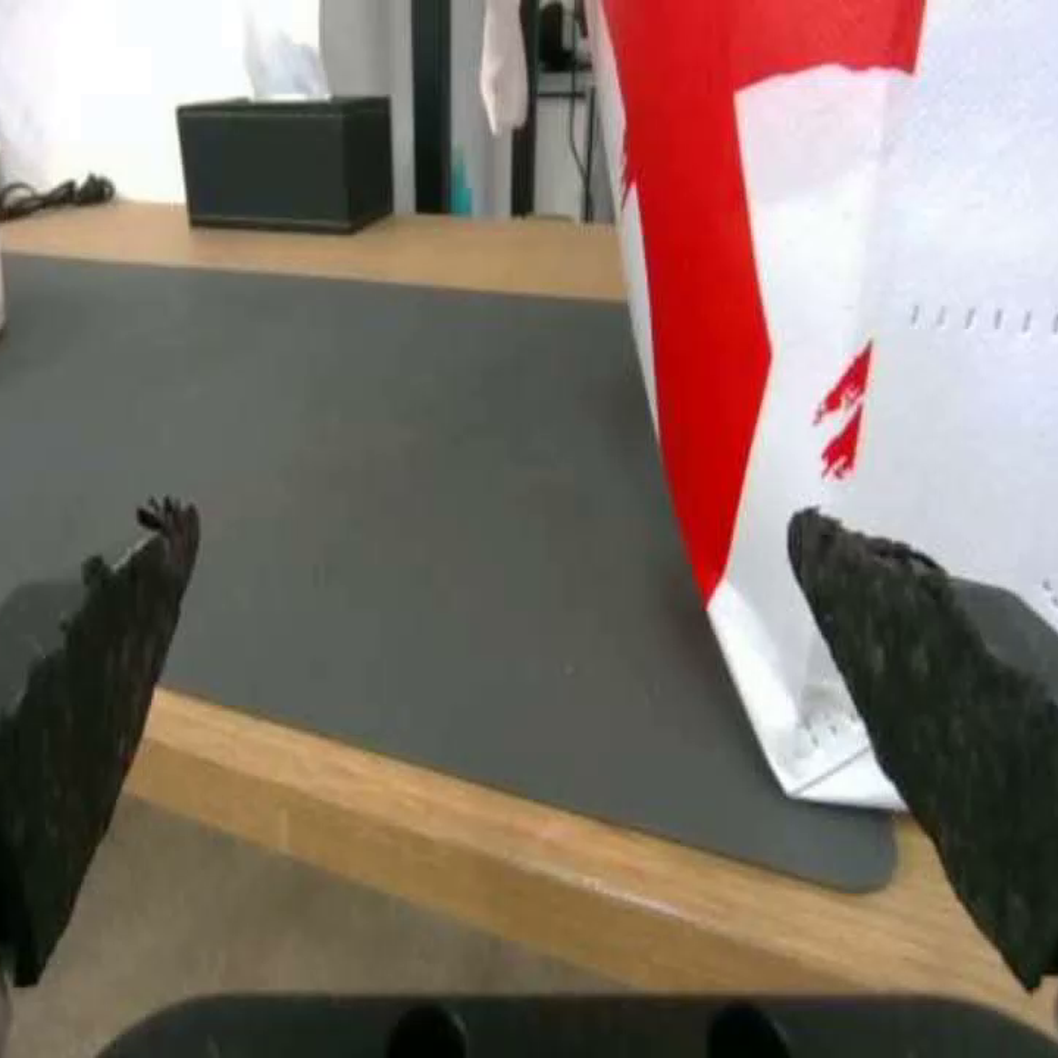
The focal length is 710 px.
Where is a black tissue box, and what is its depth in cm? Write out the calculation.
Position in the image: (294, 166)
Edges: (183, 168), (390, 163)
Size in the image = √((390 - 183)² + (168 - 163)²) = 207 px
Physical size ≈ 22.9 cm
Depth = focal length · physical size / size in the image = 710 · 22.9 / 207 = 78.5 cm
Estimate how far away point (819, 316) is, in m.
0.16
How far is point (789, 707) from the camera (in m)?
0.20
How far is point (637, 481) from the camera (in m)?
0.34
